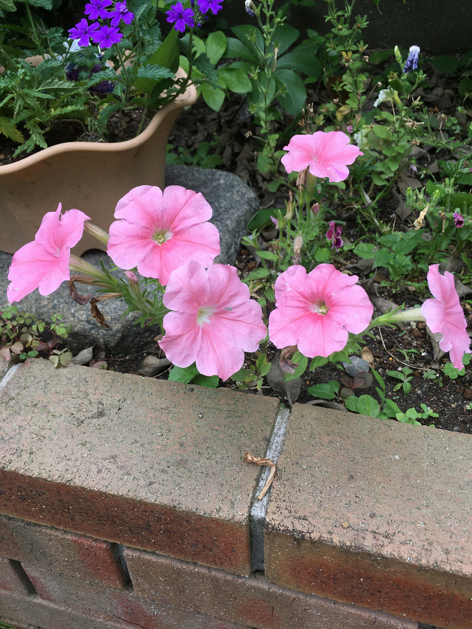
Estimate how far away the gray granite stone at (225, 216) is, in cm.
68.6
